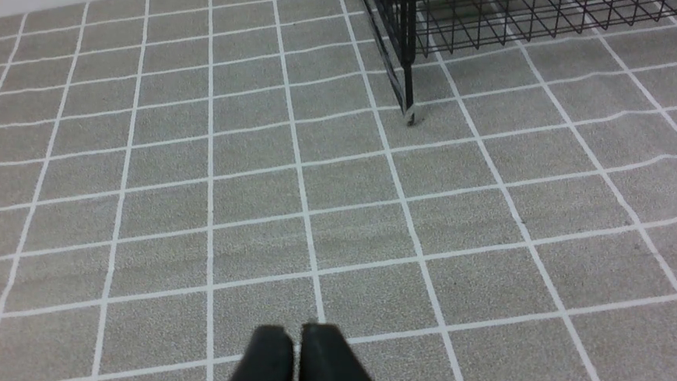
depth from camera for pixel (415, 135)
Give it in cm. A rough figure will do. Reply in plain English. Answer: It's 39 centimeters away.
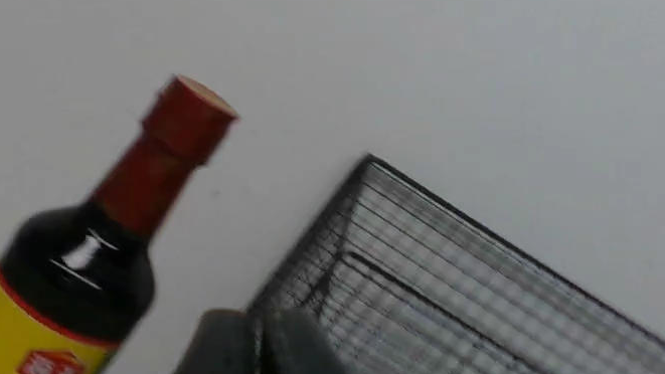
depth from camera for pixel (127, 36)
Give it in cm. A rough figure will do. Reply in plain English. Answer: It's 56 centimeters away.
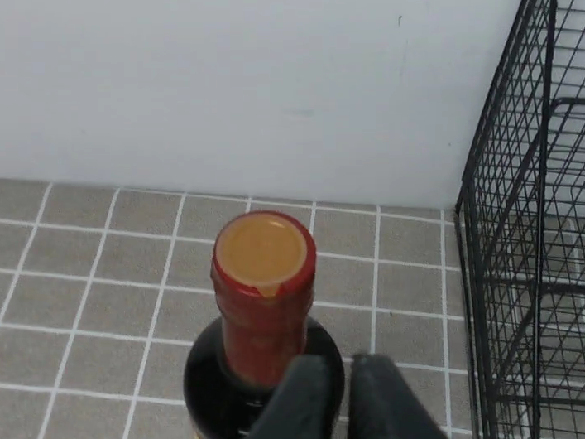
depth from camera for pixel (74, 260)
Give it in cm. A rough figure will do. Reply in plain English. Answer: It's 52 centimeters away.
